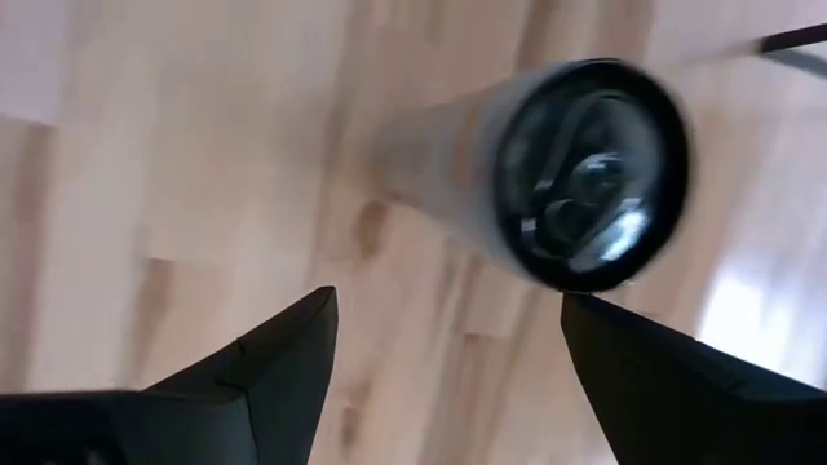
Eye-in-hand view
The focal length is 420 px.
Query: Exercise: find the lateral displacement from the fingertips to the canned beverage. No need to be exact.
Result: 16 millimetres right
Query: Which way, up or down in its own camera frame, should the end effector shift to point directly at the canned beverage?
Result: up
